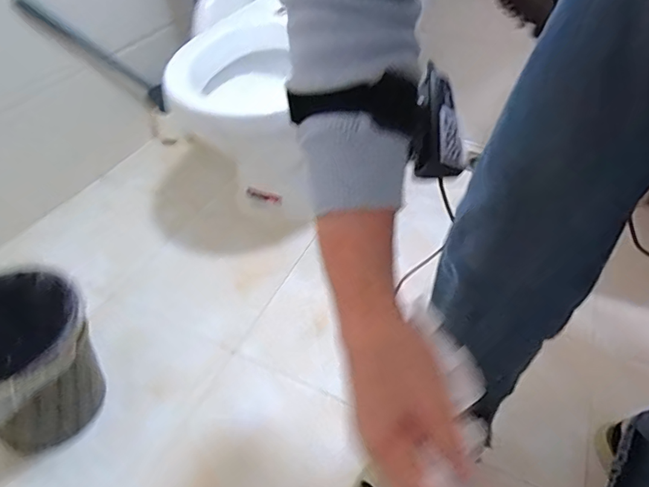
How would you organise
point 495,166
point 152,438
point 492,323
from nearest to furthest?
point 495,166
point 492,323
point 152,438

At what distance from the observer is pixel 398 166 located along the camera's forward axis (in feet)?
0.965

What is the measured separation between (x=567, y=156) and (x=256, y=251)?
0.810 m

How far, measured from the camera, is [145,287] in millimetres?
1028

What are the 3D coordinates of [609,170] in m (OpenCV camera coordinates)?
(0.241, -0.062, 0.402)

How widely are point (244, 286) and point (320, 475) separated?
1.369 ft

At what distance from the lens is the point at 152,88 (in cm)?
137.9

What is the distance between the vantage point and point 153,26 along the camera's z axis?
4.363ft

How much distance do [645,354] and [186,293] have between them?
89.2 centimetres

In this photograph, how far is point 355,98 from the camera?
0.271m

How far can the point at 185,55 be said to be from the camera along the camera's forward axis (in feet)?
3.193

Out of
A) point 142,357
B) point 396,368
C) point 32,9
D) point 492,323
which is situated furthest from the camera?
point 32,9

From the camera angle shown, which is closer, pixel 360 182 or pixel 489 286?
pixel 360 182

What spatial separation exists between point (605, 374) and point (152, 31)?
1.388m

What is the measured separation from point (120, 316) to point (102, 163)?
579mm

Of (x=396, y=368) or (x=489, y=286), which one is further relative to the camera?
(x=489, y=286)

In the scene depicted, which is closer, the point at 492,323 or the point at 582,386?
the point at 492,323

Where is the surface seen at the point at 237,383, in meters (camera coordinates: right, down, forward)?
(-0.155, 0.247, 0.869)

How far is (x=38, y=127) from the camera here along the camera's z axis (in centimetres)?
113.6

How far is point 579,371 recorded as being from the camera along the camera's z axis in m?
0.921

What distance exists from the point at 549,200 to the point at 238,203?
915mm

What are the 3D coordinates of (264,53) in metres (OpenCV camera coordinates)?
(-0.139, -0.443, 1.081)

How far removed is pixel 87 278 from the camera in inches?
40.77
